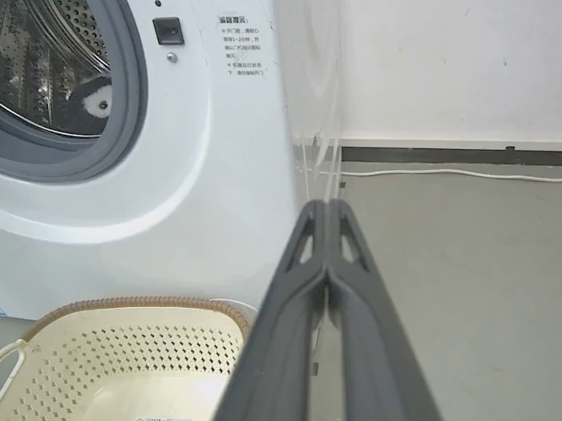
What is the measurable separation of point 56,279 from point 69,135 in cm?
21.0

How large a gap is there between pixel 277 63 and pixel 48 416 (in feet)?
1.797

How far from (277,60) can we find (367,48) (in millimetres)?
548

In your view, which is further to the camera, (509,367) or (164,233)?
(509,367)

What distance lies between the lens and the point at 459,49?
2.517 ft

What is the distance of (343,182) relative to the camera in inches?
37.28

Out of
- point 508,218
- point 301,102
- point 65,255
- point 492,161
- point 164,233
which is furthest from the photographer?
point 492,161

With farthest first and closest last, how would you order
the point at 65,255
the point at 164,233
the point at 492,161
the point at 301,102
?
the point at 492,161 > the point at 65,255 > the point at 164,233 > the point at 301,102

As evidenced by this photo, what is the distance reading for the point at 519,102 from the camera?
2.626ft

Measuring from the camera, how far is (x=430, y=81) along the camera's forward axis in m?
0.813

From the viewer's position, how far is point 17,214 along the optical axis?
55.0cm

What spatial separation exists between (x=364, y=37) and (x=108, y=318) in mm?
690

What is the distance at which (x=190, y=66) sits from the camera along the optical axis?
36.7cm

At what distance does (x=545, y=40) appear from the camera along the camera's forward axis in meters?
0.727

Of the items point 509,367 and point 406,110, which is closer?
point 509,367

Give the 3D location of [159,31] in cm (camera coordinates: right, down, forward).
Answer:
(-10.6, -15.8, 35.6)

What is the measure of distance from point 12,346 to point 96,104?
14.18 inches

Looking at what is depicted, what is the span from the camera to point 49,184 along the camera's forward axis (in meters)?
0.504

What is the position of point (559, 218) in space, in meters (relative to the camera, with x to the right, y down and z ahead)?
(0.587, 0.016, 0.765)

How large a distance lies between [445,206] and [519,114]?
10.16 inches

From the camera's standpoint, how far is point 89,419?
1.877 ft

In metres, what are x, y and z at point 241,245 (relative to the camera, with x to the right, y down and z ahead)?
(-0.046, 0.040, 0.467)

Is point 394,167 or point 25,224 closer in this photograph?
point 25,224
